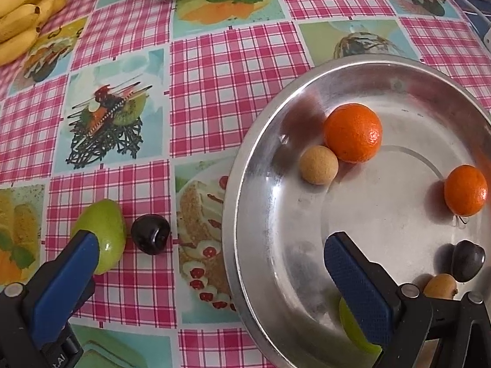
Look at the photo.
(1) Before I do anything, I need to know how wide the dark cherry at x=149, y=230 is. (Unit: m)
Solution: 0.025
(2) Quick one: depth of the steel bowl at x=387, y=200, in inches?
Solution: 6.2
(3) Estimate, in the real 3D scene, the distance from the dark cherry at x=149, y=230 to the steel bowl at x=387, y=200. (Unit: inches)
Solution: 6.4
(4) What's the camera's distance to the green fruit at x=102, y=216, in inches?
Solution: 6.5
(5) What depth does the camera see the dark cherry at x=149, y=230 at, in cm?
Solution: 16.5
